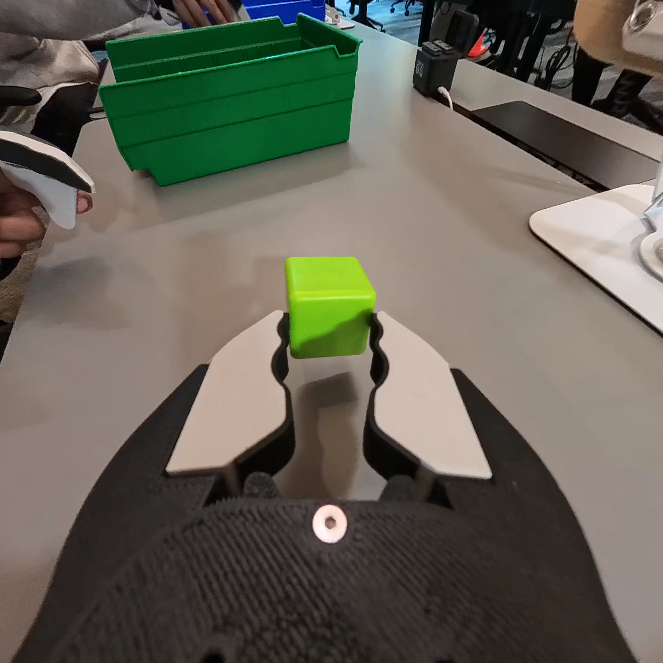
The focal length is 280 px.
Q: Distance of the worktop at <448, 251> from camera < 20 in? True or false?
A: True.
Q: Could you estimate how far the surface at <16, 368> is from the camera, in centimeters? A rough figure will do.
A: 21 cm.
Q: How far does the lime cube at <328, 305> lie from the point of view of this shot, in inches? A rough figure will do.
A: 5 in.
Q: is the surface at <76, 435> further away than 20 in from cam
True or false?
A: False.
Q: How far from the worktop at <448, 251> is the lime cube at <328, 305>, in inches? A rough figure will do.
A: 7 in.
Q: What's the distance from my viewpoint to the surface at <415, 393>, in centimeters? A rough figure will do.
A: 8 cm.
